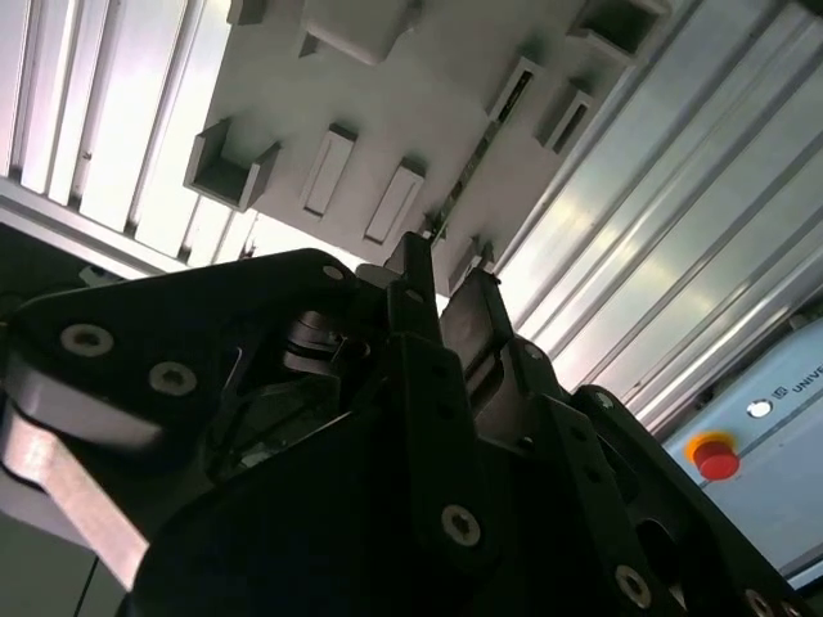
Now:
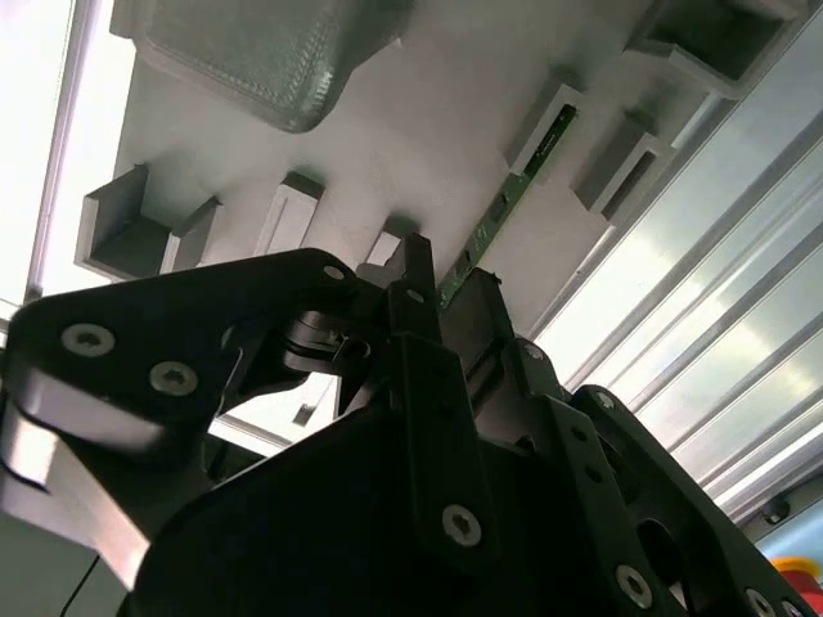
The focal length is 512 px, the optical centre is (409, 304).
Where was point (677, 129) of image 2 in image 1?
[606, 91]
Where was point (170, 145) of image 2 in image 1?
[247, 104]
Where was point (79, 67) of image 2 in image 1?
[185, 49]
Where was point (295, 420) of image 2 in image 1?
hidden
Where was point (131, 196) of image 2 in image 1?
[217, 141]
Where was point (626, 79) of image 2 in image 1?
[569, 55]
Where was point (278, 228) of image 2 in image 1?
[323, 166]
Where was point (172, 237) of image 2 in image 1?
[254, 165]
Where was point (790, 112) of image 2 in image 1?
[685, 79]
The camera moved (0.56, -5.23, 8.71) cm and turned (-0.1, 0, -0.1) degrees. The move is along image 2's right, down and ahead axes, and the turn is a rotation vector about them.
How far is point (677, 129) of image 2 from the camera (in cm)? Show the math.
Same point in image 1: (606, 91)
Lens distortion: small
With the camera's turn undone = (606, 91) rotated by (0.1, 0, 0.1) degrees = (607, 90)
Parallax in x = 607 - 677 = -70 px
Pixels from centre = 607 - 409 = 198 px
Depth = (focal length · move right - pixels from centre · move ahead) / parallax = (512 · 0.56 - 198 · 8.71) / (-70) = (286.72 - 1724.58) / (-70) = -1437.86 / (-70) = 20.5 cm
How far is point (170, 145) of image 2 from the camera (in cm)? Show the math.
Same point in image 1: (247, 104)
Lens distortion: small
With the camera's turn undone = (247, 104) rotated by (0.1, 0, 0.1) degrees = (247, 103)
Parallax in x = 247 - 170 = 77 px
Pixels from centre = 247 - 409 = -162 px
Depth = (focal length · move right - pixels from centre · move ahead) / parallax = (512 · 0.56 - (-162) · 8.71) / 77 = (286.72 - (-1411.02)) / 77 = 1697.74 / 77 = 22.0 cm
